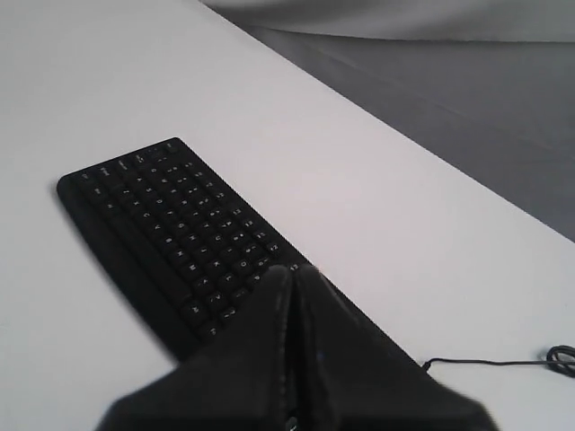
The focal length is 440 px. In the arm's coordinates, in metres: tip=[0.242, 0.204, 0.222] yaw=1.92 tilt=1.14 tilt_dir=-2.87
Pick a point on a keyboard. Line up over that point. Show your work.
Keyboard: pixel (171, 233)
Spot straight below the gripper: below the image
Gap right in the image ≈ -0.067 m
Gap up in the image ≈ 0.207 m
Image right, in the arm's axes = (cos(yaw), sin(yaw)) = (cos(1.92), sin(1.92)) = (-0.342, 0.940)
Image up, in the arm's axes = (-sin(yaw), cos(yaw)) = (-0.940, -0.342)
Move = gap right × image right + gap up × image up = -0.067 × (-0.342, 0.940) + 0.207 × (-0.940, -0.342) = (-0.172, -0.134) m
Target = tip + move = (0.242, 0.204) + (-0.172, -0.134) = (0.070, 0.070) m
Distance to move = √((-0.172)² + (-0.134)²) = 0.218 m
Lined up to begin with (within 0.02 m)? 0.218 ≥ 0.02, so no
